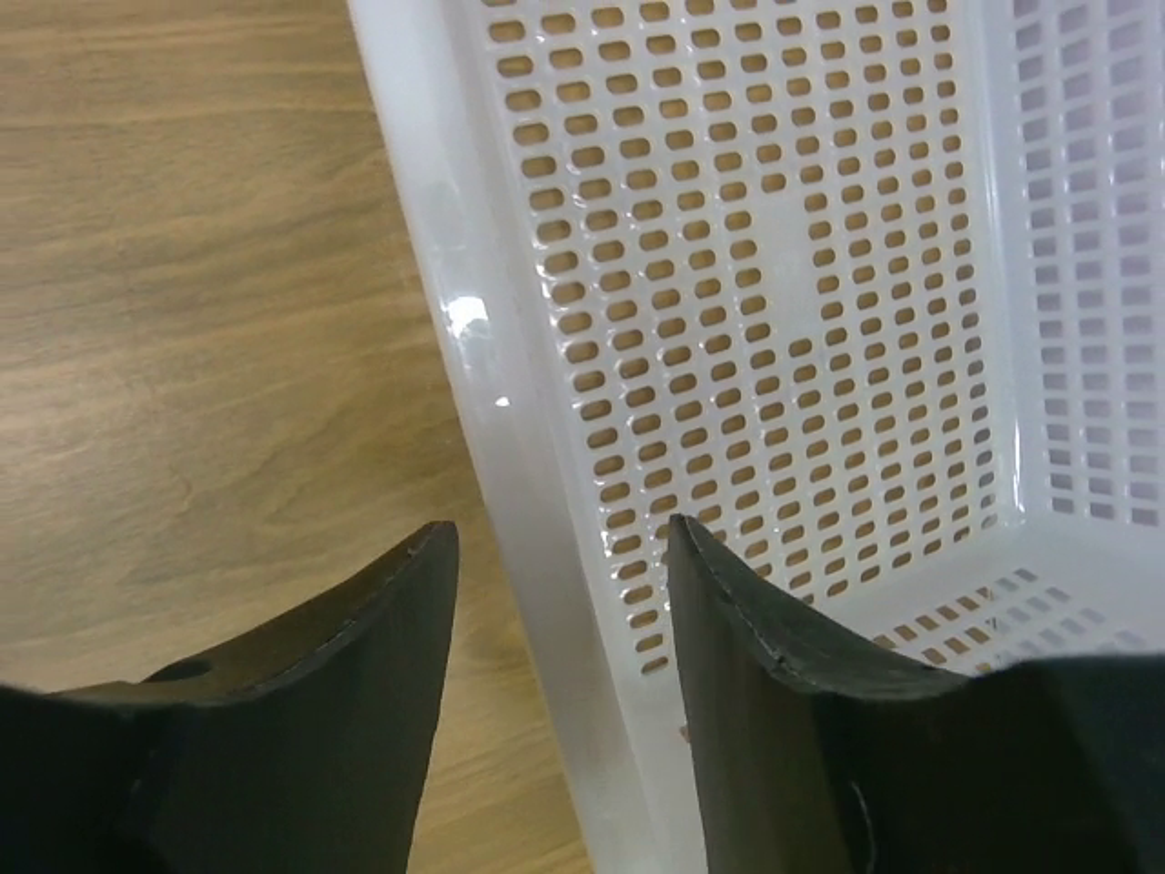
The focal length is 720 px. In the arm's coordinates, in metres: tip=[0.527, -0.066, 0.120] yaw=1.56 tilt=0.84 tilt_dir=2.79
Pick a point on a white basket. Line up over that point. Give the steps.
White basket: pixel (794, 274)
Going straight down, the gripper lands at: (474, 479)
Error right in the image ≈ 0.113 m
Error up in the image ≈ 0.067 m
Image right, in the arm's axes = (cos(yaw), sin(yaw)) = (cos(1.56), sin(1.56)) = (0.011, 1.000)
Image up, in the arm's axes = (-sin(yaw), cos(yaw)) = (-1.000, 0.011)
Move = error right × image right + error up × image up = 0.113 × (0.011, 1.000) + 0.067 × (-1.000, 0.011) = (-0.066, 0.114) m
New position = tip + move = (0.527, -0.066) + (-0.066, 0.114) = (0.461, 0.048) m
Distance to move = √((-0.066)² + 0.114²) = 0.132 m
Lined up before moving (within 0.02 m)? 0.132 ≥ 0.02, so no
